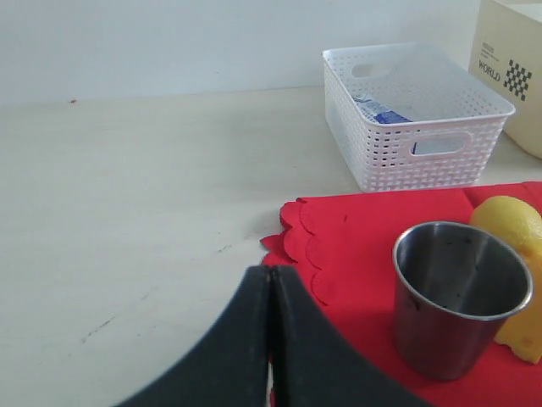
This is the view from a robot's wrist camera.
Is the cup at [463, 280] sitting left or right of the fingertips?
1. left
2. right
2. right
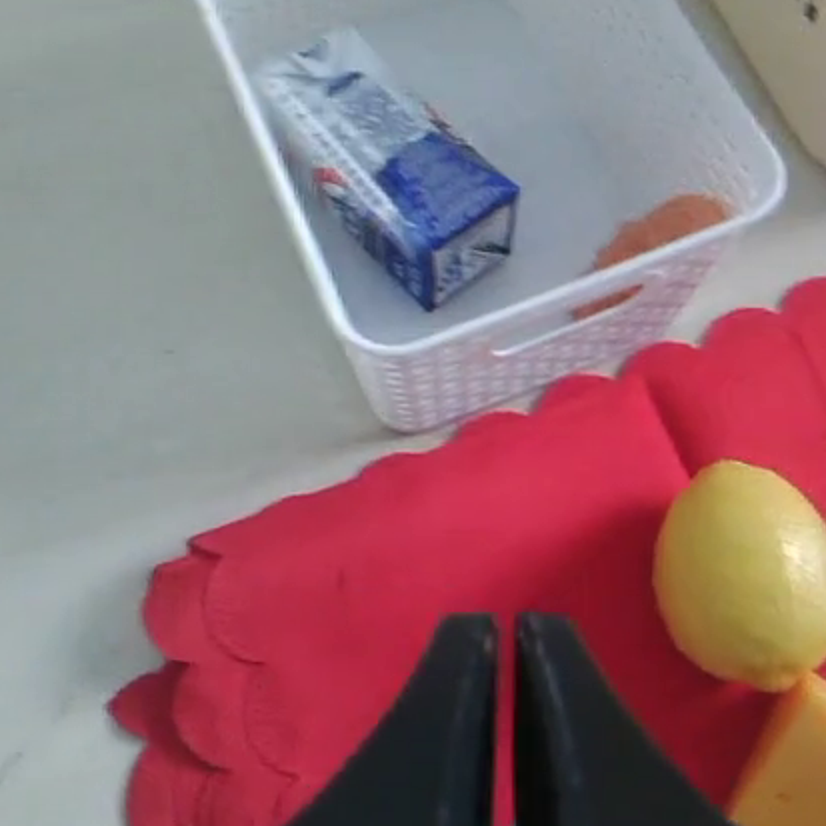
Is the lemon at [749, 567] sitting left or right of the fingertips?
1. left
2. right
2. right
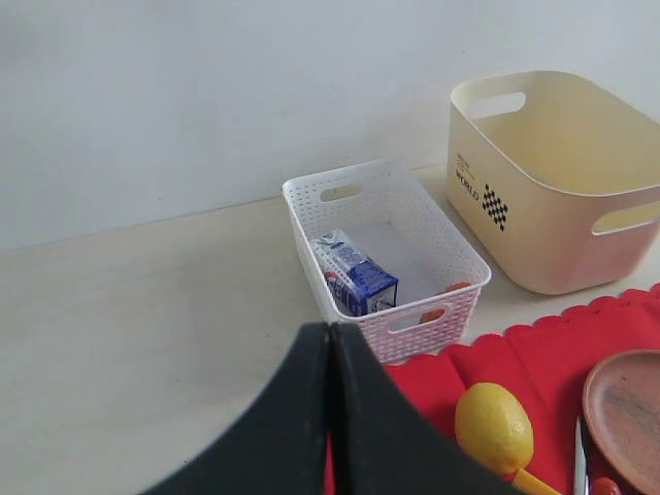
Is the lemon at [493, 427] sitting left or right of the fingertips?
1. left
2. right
2. right
